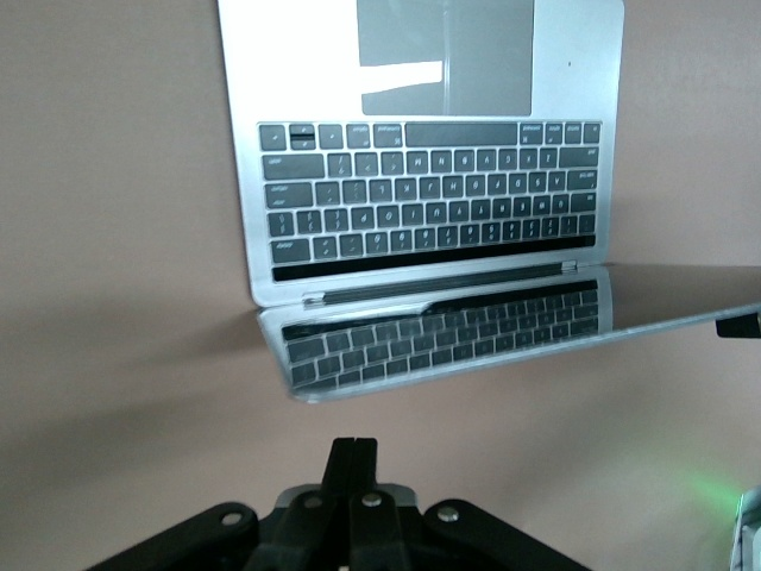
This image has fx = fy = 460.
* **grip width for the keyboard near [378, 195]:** 4.0 inches
